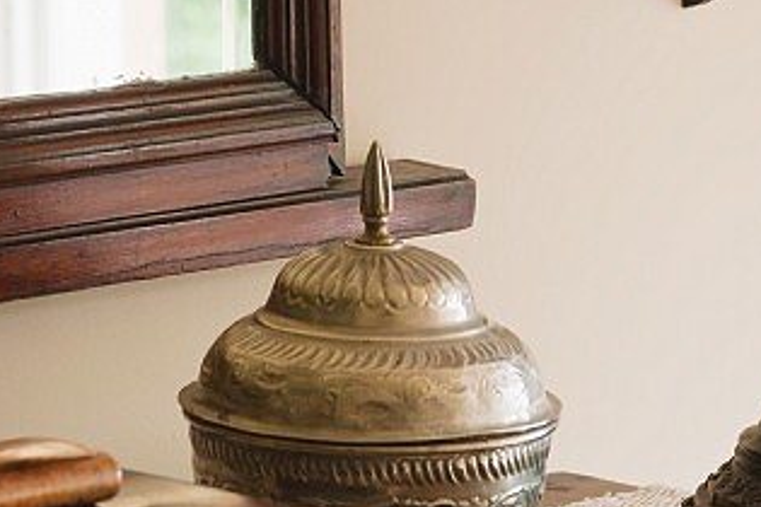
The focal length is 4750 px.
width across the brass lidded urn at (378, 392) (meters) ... 0.1
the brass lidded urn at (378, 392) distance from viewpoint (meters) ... 1.6
